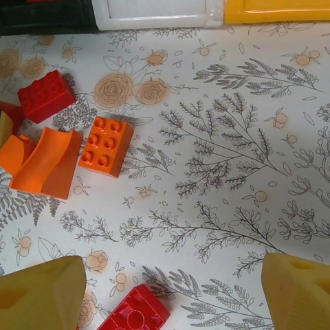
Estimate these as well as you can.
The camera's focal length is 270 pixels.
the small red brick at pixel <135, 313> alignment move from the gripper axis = 3 cm left; 10 cm down
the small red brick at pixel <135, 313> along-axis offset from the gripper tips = 6 cm
